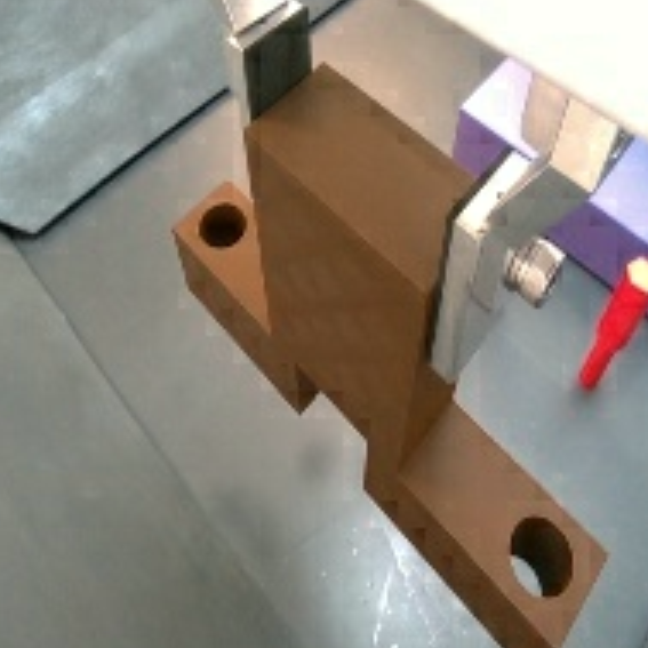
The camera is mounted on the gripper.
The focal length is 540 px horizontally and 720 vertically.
When the point at x=265, y=406 and the point at x=276, y=265 are compared by distance to the camera, the closer is the point at x=276, y=265.
When the point at x=433, y=317 and the point at x=142, y=378 are compared by distance to the camera, the closer is the point at x=433, y=317.
When the point at x=481, y=454 and the point at x=8, y=372 are compared by distance to the camera, the closer is the point at x=481, y=454.
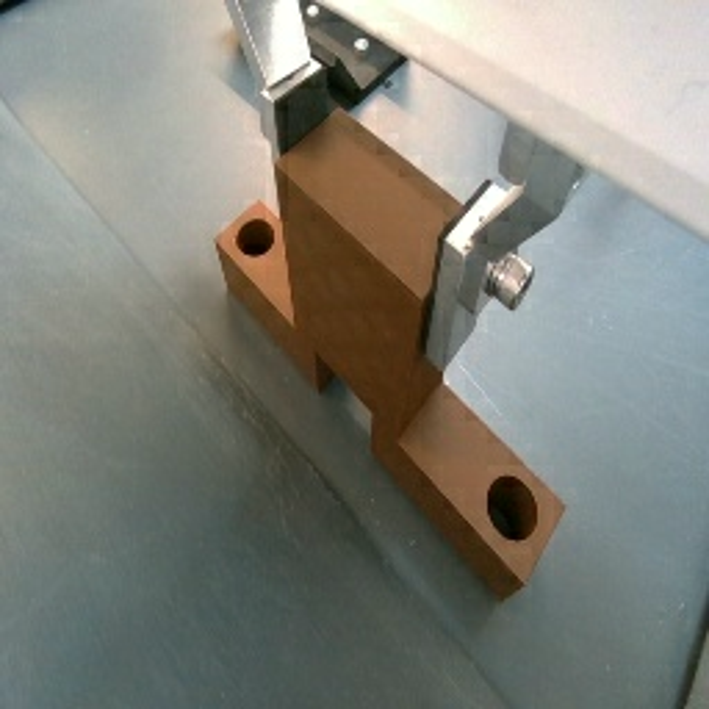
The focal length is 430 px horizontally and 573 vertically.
When the point at x=458, y=486 and the point at x=173, y=106 are compared by distance to the camera, the closer is the point at x=458, y=486.
When the point at x=527, y=613 and the point at x=62, y=571 are compared by distance to the camera, the closer is the point at x=62, y=571.
When the point at x=156, y=447 and the point at x=505, y=353 are compared by distance to the camera, the closer is the point at x=156, y=447.
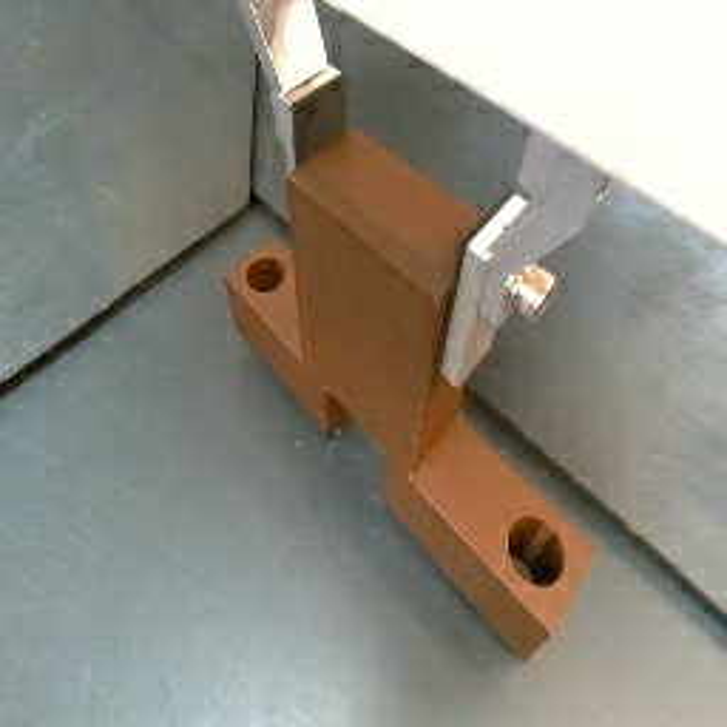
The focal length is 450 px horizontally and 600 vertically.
When the point at x=364, y=603 and the point at x=109, y=467 are compared by distance to the camera, the closer is the point at x=364, y=603.
When the point at x=268, y=416 and the point at x=140, y=560 are compared by distance to the camera, the closer is the point at x=140, y=560.
When the point at x=302, y=234 and the point at x=177, y=495 are compared by distance to the camera, the closer is the point at x=302, y=234.
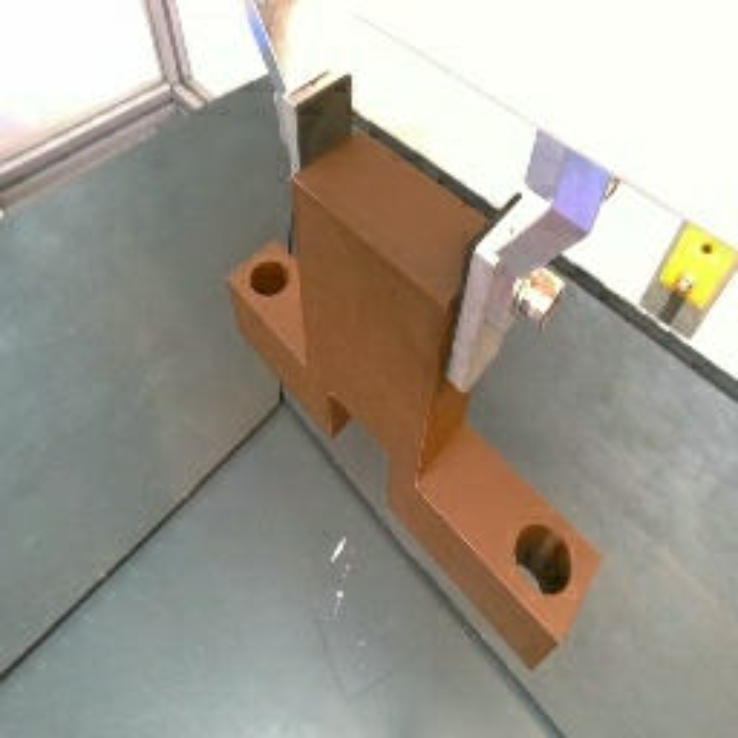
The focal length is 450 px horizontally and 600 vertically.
When the point at x=312, y=38 and the point at x=511, y=531 are compared by distance to the camera, the closer is the point at x=312, y=38.
When the point at x=214, y=255 and the point at x=537, y=644 are compared by distance to the camera, the closer is the point at x=537, y=644.
When the point at x=87, y=485 and the point at x=353, y=387 are compared by distance to the camera, the closer is the point at x=353, y=387.
